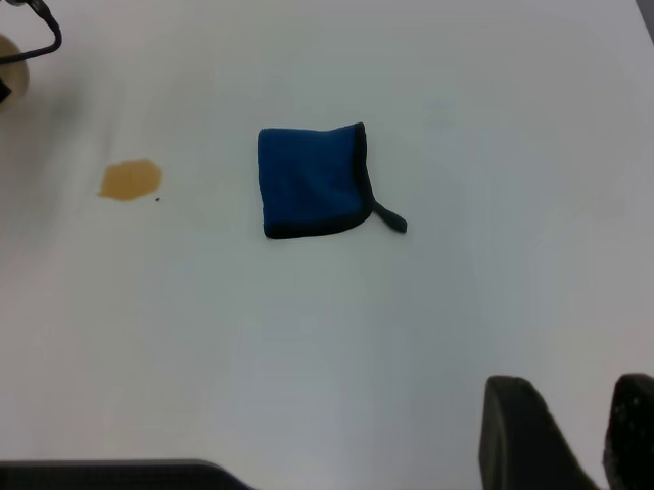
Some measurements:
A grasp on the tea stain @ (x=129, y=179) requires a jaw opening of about 6 centimetres.
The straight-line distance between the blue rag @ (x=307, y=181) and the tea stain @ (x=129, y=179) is 18 centimetres.
